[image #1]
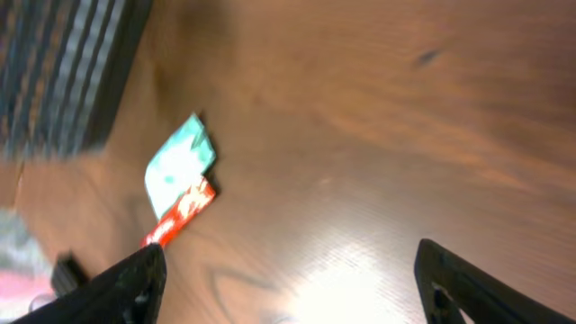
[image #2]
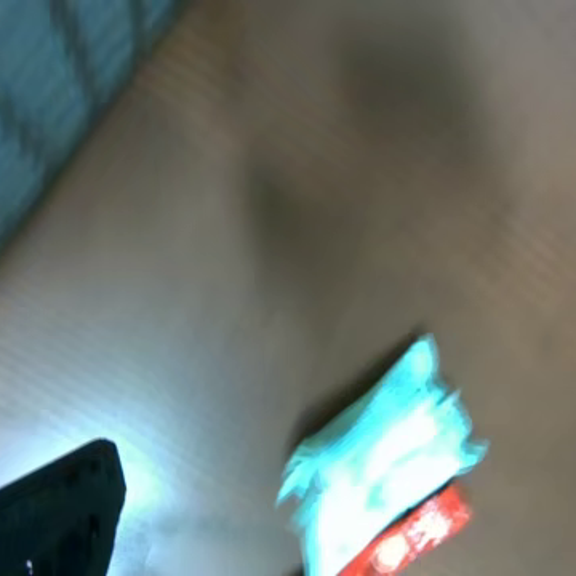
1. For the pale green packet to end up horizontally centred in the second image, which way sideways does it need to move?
Left
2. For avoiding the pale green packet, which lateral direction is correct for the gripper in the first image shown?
Right
